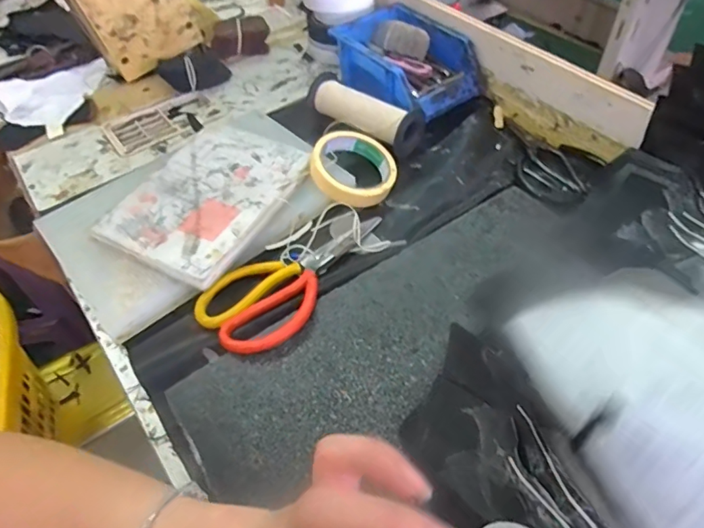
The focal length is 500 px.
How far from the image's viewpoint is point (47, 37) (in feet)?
2.943

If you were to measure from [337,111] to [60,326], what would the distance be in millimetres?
1106

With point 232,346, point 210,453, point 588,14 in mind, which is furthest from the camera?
point 588,14

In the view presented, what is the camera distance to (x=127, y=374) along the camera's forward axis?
0.443 metres

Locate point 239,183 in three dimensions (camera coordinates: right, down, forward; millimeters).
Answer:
(-123, -89, 548)

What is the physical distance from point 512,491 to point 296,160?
404mm

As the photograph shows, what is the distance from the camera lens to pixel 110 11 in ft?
2.236

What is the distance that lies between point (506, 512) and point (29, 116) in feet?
2.611

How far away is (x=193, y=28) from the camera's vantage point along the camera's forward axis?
2.510ft

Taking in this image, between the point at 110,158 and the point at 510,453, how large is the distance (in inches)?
22.98

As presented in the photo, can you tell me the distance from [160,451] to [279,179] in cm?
29.3

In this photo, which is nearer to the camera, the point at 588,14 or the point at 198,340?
the point at 198,340

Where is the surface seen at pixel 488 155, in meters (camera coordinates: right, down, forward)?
(0.165, -0.131, 0.603)

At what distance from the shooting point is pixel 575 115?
0.573m

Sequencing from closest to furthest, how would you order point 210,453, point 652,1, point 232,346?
point 210,453
point 232,346
point 652,1

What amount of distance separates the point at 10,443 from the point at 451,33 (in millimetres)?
637

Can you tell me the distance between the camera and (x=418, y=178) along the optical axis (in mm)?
591

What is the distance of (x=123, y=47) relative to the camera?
2.338 ft

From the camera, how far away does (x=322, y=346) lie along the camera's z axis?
42.5 centimetres

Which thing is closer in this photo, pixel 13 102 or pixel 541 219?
pixel 541 219

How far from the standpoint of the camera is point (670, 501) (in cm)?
15.6

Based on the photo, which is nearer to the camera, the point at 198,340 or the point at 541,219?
the point at 198,340

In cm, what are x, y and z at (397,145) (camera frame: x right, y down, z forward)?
(5.3, -14.0, 58.8)
